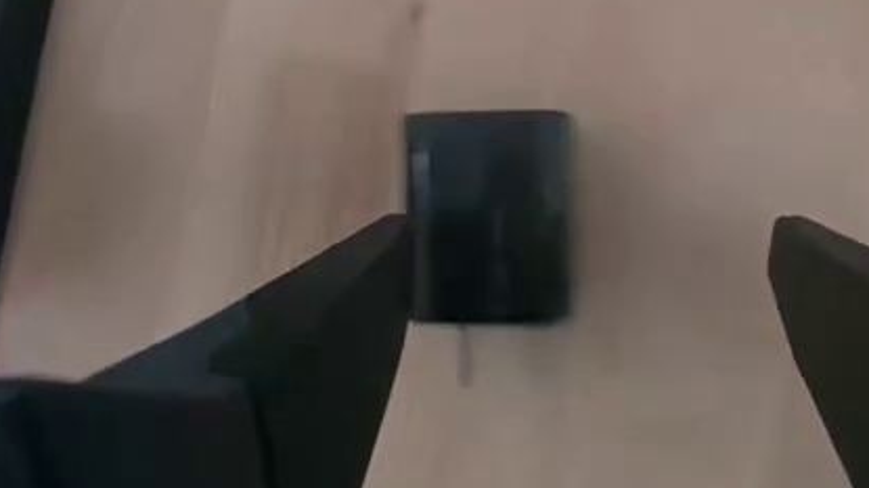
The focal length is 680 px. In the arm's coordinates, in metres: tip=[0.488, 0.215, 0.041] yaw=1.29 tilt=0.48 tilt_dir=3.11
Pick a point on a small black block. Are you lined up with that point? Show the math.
Small black block: at (491, 216)
Where the gripper would land: (593, 253)
Offset right in the picture ≈ -0.017 m
Offset up in the picture ≈ 0.008 m
Picture right, in the arm's axes = (cos(yaw), sin(yaw)) = (cos(1.29), sin(1.29)) = (0.277, 0.961)
Picture up, in the arm's axes = (-sin(yaw), cos(yaw)) = (-0.961, 0.277)
Move = offset right × picture right + offset up × picture up = -0.017 × (0.277, 0.961) + 0.008 × (-0.961, 0.277) = (-0.012, -0.014) m
New position = tip + move = (0.488, 0.215) + (-0.012, -0.014) = (0.476, 0.201) m
Distance to move = √((-0.012)² + (-0.014)²) = 0.018 m
Lined up (within 0.02 m)? 0.018 < 0.02, so yes
